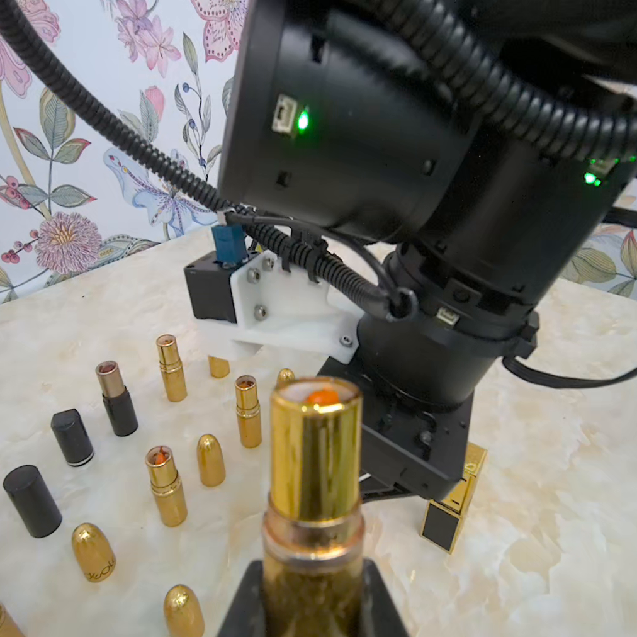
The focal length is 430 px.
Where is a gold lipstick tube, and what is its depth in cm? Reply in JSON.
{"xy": [313, 532], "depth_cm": 7.3}
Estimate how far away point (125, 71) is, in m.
0.580
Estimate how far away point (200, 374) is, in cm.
42.6
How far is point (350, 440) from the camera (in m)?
0.071
